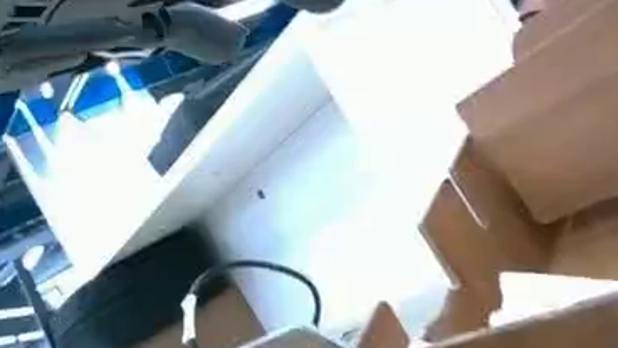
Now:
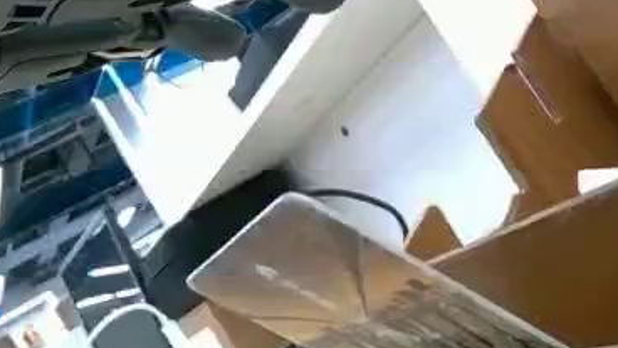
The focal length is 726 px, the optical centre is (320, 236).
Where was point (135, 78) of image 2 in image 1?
[49, 117]
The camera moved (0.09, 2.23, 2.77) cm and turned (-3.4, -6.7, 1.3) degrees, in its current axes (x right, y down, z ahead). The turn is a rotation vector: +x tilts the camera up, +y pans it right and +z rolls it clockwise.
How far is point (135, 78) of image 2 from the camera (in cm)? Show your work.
Same point in image 1: (49, 117)
Lens distortion: small
Without the rotation = (49, 117) rotated by (3.4, 6.7, -1.3) degrees = (137, 82)
Shift in y = 82 - 78 = 4 px, too small to triangulate
Depth ~ 408.5 cm
